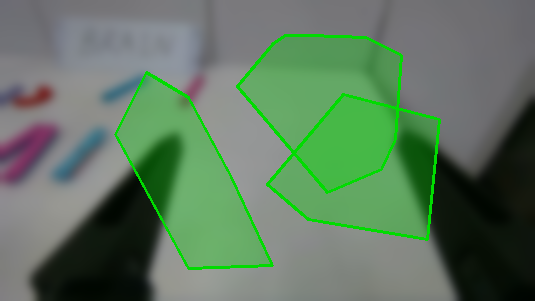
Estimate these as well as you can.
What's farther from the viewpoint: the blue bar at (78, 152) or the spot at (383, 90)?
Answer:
the spot at (383, 90)
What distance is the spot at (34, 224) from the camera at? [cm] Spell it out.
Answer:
thirty-two centimetres
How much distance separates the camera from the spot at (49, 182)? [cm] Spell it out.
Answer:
thirty-seven centimetres
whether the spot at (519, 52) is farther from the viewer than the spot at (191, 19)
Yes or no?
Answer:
no
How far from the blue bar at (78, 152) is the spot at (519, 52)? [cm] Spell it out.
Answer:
fifty-eight centimetres
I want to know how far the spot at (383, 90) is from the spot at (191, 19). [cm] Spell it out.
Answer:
forty-seven centimetres
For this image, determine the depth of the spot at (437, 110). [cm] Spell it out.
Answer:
forty-five centimetres
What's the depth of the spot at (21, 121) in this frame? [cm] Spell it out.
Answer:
forty-eight centimetres
